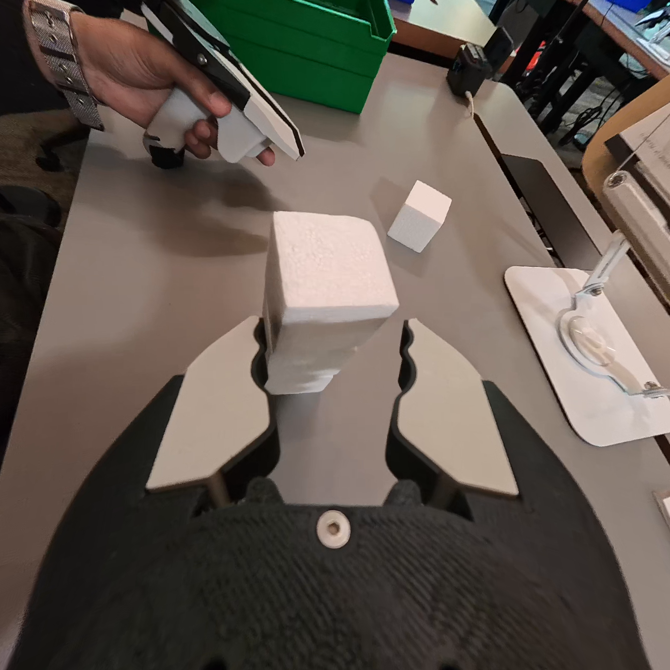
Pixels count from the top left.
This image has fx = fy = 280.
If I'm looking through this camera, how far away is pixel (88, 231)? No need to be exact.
25 centimeters
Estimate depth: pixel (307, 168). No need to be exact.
36 centimeters
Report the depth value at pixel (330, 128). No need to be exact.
41 centimeters
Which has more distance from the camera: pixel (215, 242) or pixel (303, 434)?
pixel (215, 242)
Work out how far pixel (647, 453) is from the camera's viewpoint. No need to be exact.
30 centimeters
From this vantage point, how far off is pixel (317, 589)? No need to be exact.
4 centimeters
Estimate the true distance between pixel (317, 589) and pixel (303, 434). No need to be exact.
19 centimeters
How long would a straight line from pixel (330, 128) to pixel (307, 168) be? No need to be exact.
10 centimeters
